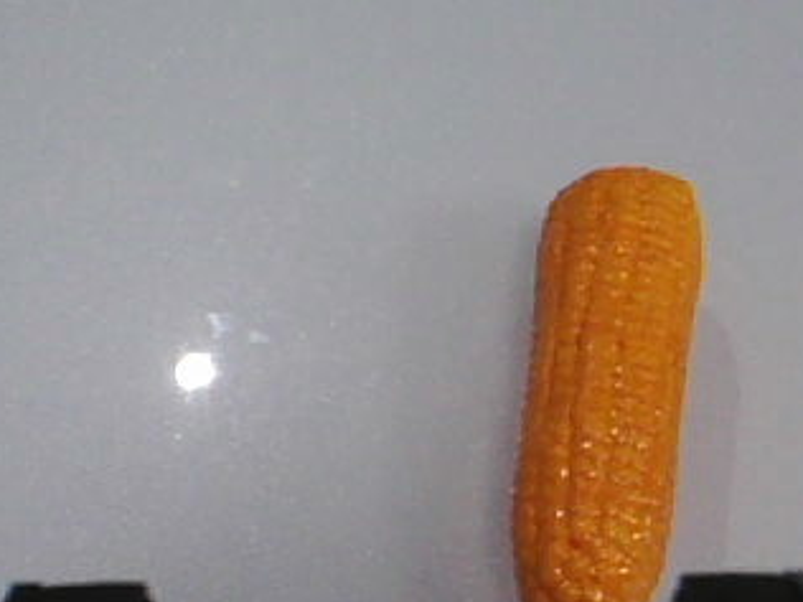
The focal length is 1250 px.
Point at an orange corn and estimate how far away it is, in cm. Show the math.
Position in the image: (621, 247)
Edges: (528, 408), (680, 422)
Size in pixels = sqrt((680 - 528)**2 + (422 - 408)**2) = 153 px
Physical size ~ 3.7 cm
Distance = focal length * physical size / size in pixels = 1250 * 3.7 / 153 = 30.2 cm
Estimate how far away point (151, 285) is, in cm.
38.0
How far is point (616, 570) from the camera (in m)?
0.289
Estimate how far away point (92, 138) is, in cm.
41.2
